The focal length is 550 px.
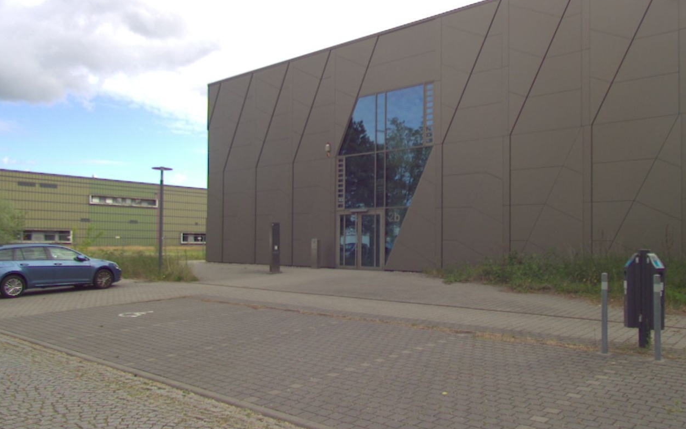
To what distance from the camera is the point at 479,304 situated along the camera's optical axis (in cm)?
1290

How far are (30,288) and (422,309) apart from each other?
1121 cm

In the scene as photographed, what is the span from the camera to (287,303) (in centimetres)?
1367

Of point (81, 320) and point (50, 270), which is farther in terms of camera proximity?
point (50, 270)

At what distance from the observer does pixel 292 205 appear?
2654 cm

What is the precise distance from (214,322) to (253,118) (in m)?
19.0

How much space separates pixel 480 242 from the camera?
19981 millimetres

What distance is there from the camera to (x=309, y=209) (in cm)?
2580

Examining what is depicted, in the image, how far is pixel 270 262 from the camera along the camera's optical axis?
27437 mm

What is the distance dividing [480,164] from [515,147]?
1.40m

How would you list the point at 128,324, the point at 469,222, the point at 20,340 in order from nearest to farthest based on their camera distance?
the point at 20,340 < the point at 128,324 < the point at 469,222

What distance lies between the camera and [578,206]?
17.8m

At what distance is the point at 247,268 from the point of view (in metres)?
27.8

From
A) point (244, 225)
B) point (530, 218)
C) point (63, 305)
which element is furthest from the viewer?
point (244, 225)

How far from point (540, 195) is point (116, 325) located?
13927 millimetres

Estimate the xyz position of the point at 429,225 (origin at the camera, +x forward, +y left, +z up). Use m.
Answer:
(21.46, -3.38, -0.41)

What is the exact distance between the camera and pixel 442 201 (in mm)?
21111

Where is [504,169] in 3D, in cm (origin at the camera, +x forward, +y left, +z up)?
(1947, -572, 155)

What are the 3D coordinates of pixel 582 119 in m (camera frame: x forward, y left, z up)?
(17.88, -7.78, 3.00)

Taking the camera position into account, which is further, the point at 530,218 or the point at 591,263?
the point at 530,218

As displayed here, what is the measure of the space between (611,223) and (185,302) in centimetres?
1300

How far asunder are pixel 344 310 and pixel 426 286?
5512 mm

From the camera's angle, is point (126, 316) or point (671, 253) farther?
point (671, 253)
